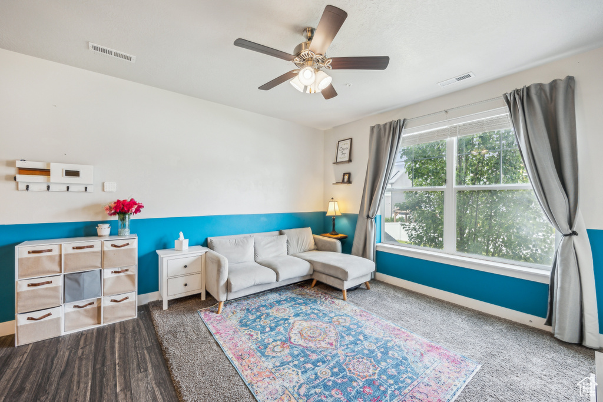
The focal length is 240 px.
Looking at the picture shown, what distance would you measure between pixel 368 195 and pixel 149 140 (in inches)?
130

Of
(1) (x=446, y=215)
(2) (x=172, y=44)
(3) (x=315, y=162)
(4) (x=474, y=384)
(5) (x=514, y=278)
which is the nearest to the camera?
(4) (x=474, y=384)

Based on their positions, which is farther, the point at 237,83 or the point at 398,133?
the point at 398,133

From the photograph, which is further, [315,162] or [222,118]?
[315,162]

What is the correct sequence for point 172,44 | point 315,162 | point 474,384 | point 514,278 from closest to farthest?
point 474,384
point 172,44
point 514,278
point 315,162

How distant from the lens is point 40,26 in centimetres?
202

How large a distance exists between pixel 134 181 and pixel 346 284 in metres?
3.03

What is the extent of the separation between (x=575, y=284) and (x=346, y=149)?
11.1ft

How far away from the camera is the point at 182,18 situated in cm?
193

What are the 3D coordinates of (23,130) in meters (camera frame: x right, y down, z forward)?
(-2.83, -0.72, 2.43)

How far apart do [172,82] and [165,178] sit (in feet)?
3.97

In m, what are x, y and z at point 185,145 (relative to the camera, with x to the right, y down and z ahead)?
(-1.63, -0.79, 3.36)

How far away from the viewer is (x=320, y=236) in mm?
4355

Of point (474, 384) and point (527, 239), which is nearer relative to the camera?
point (474, 384)

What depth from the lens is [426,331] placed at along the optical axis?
2.46 meters

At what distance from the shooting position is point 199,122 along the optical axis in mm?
3471

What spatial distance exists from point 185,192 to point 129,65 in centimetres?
157

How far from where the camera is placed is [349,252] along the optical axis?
4.49m

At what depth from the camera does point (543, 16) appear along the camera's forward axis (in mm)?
1862

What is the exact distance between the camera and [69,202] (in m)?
2.63

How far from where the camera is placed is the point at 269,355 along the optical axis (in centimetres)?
205

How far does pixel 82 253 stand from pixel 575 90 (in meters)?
5.18

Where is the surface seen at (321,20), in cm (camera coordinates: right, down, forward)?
(13, -115, 152)
